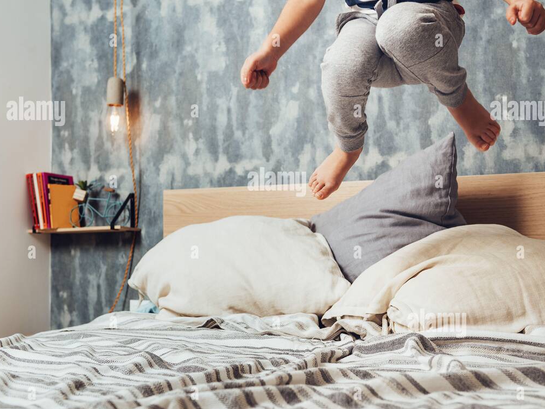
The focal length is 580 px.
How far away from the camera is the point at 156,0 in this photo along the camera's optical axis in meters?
2.54

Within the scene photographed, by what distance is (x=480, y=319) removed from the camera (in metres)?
1.19

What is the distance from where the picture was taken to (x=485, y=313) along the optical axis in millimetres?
1194

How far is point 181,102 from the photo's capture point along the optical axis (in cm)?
248

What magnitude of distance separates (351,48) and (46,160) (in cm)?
199

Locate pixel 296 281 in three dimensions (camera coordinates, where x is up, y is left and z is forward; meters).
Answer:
(-0.21, -0.06, 1.58)

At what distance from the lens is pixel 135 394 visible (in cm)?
76

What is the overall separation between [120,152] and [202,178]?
0.43 m

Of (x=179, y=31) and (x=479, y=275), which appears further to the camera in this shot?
(x=179, y=31)

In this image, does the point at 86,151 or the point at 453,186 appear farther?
the point at 86,151

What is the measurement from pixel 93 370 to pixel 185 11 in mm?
1867

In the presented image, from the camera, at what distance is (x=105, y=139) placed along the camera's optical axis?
2603mm

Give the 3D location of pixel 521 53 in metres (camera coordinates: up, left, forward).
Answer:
(0.51, -0.84, 1.95)

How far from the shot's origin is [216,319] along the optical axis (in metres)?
1.51

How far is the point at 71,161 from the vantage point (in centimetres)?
268

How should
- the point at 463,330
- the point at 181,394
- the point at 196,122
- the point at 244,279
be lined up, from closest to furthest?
the point at 181,394
the point at 463,330
the point at 244,279
the point at 196,122

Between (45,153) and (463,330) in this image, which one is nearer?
(463,330)

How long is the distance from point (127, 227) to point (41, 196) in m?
0.43

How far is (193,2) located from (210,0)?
3.2 inches

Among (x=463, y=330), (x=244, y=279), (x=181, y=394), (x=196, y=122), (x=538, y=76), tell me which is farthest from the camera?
(x=196, y=122)

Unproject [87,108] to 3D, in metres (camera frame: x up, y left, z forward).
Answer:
(0.44, 0.85, 2.66)

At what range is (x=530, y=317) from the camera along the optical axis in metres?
1.19

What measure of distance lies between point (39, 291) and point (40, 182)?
52 cm
